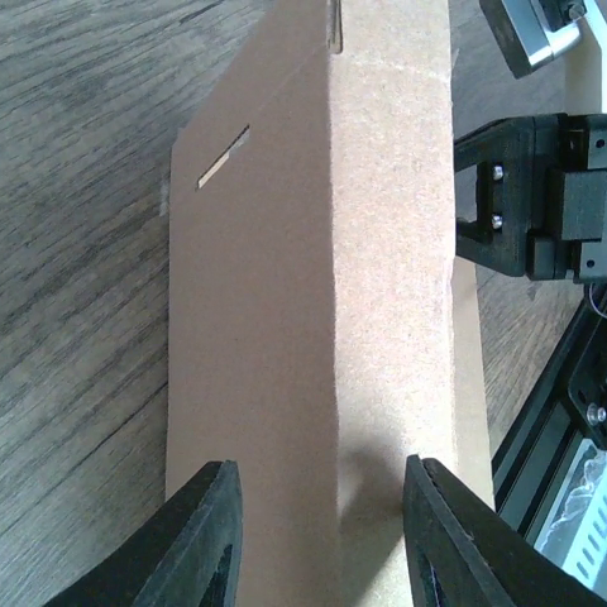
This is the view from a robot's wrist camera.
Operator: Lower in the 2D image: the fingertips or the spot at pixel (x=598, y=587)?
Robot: the spot at pixel (x=598, y=587)
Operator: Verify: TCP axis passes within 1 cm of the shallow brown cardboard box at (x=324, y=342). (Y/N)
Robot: N
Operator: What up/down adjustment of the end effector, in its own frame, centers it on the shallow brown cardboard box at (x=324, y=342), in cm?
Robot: up by 2.5 cm
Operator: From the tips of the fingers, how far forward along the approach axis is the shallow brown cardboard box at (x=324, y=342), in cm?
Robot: around 1.3 cm
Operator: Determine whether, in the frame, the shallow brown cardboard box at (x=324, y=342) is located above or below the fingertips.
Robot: above
